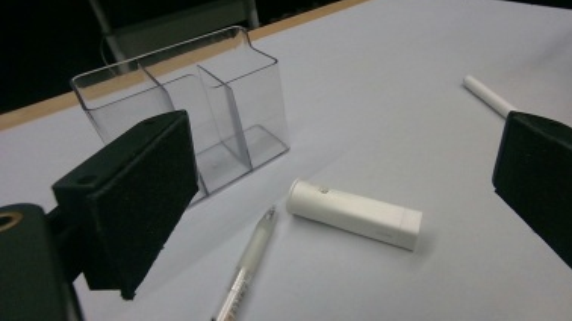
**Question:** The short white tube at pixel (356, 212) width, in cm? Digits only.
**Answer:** 2.4

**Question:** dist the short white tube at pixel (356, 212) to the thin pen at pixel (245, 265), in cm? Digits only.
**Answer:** 7.8

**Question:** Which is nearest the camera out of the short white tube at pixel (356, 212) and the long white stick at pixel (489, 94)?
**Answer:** short white tube

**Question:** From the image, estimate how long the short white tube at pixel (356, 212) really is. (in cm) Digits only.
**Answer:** 9.0

